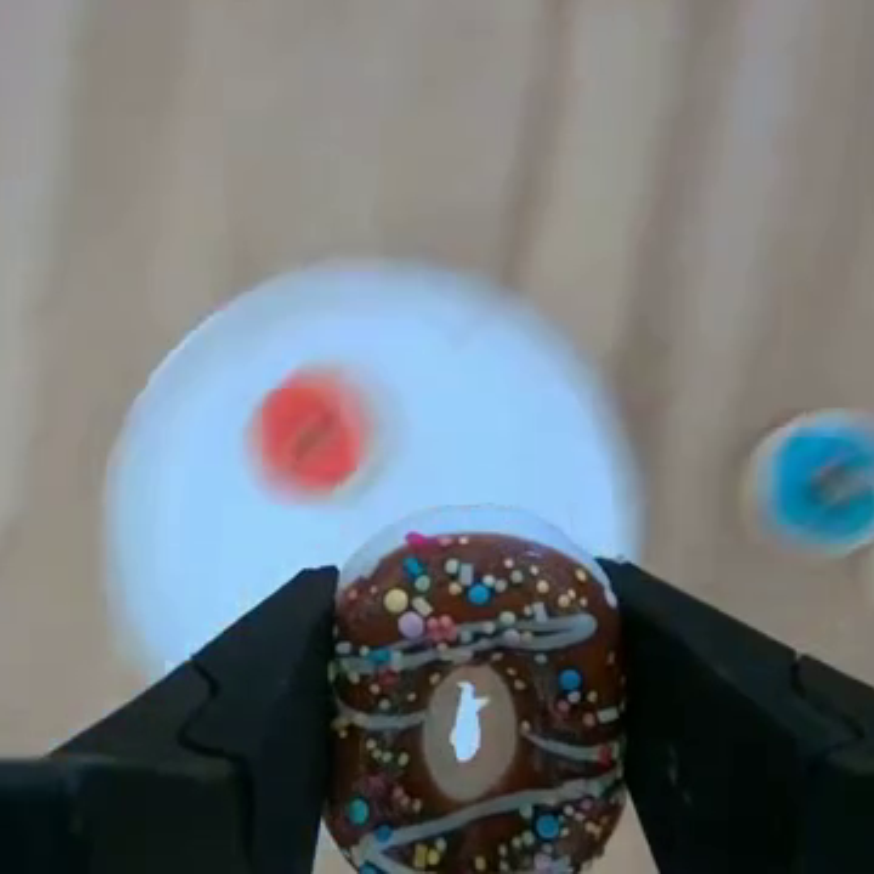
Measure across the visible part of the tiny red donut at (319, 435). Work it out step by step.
Physical size ≈ 4.1 cm
Opposite edges: (276, 390), (347, 479)
Apparent size = sqrt((347 - 276)^2 + (479 - 390)^2) = 114 px
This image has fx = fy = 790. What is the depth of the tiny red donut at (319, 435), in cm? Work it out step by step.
Distance from the camera = focal length * physical size / apparent size = 790 * 4.1 / 114 = 28.4 cm
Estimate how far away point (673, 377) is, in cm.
29.4
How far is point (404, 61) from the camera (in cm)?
30.1
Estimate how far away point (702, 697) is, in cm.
7.4
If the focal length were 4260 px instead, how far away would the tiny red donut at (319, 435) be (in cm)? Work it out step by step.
Distance from the camera = focal length * physical size / apparent size = 4260 * 4.1 / 114 = 153.2 cm
